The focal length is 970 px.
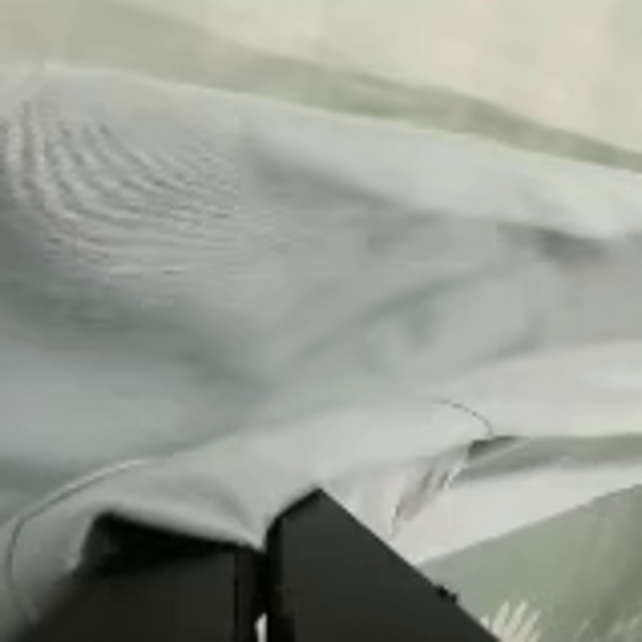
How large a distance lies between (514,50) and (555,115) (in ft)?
0.135

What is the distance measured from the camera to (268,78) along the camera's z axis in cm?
26.4

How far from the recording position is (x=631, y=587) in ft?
2.011

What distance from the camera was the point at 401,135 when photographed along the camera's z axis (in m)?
0.309

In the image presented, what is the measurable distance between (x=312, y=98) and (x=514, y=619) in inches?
13.12

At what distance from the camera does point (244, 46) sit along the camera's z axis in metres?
0.255

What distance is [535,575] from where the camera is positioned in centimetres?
50.5

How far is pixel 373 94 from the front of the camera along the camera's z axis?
0.974 feet

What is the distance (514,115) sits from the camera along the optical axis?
35.4 cm

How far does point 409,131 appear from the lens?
1.022 feet

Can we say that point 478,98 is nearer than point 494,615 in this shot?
Yes

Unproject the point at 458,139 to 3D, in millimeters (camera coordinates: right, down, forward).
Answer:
(46, -61, 331)

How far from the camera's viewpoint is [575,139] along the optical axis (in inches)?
15.33

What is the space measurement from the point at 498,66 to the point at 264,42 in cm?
11.0

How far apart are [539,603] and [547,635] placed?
3.7cm

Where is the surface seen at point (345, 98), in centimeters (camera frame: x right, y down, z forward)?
(0.7, -6.6, 28.8)

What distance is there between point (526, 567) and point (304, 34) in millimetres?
322

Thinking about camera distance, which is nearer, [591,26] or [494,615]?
[591,26]

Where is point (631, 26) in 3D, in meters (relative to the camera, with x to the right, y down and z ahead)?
(0.123, -0.117, 0.393)
